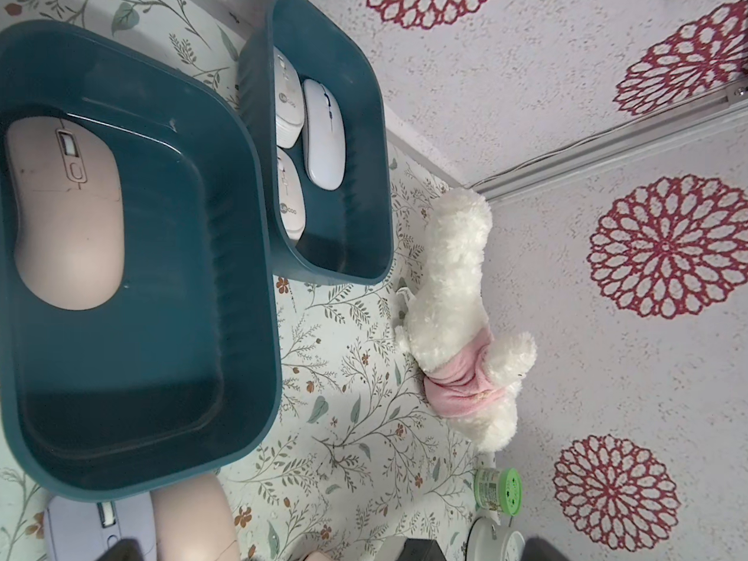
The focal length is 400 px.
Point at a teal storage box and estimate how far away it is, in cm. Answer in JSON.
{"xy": [142, 385], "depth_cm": 28.9}
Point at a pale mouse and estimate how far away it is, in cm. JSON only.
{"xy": [64, 166], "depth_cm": 23.3}
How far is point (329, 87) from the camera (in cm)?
44.6
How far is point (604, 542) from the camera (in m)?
0.636
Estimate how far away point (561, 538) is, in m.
0.678
